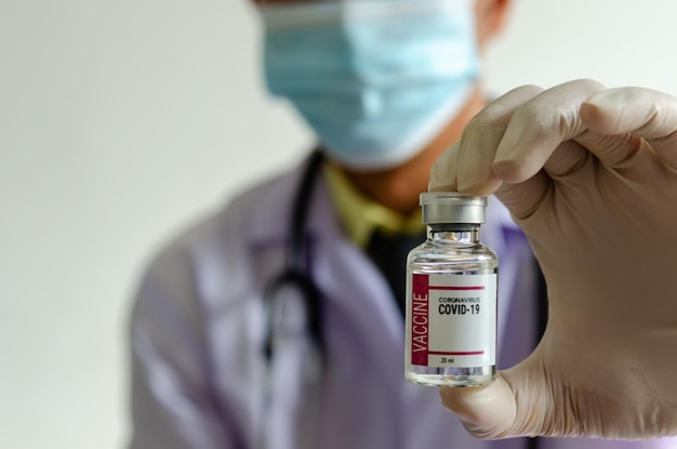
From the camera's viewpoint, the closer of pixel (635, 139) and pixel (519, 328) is pixel (635, 139).
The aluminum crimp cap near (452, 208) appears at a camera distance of 439 millimetres.
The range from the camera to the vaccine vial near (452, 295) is 434 millimetres.
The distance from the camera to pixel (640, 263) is 461 millimetres.
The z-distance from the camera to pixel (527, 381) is 467 millimetres.
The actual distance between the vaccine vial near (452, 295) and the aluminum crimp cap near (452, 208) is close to 27 millimetres.
